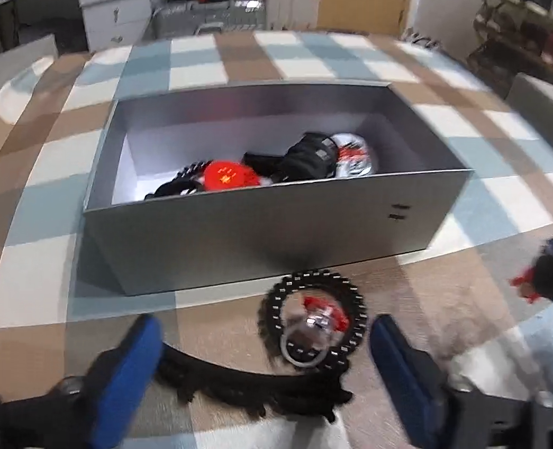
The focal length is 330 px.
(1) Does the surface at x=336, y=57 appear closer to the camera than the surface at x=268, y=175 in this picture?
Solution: no
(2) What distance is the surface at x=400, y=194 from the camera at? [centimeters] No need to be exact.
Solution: 14
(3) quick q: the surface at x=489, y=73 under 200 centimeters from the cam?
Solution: yes
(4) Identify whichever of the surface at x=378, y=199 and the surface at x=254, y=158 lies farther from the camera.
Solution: surface at x=254, y=158
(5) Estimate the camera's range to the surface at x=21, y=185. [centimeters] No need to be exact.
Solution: 21
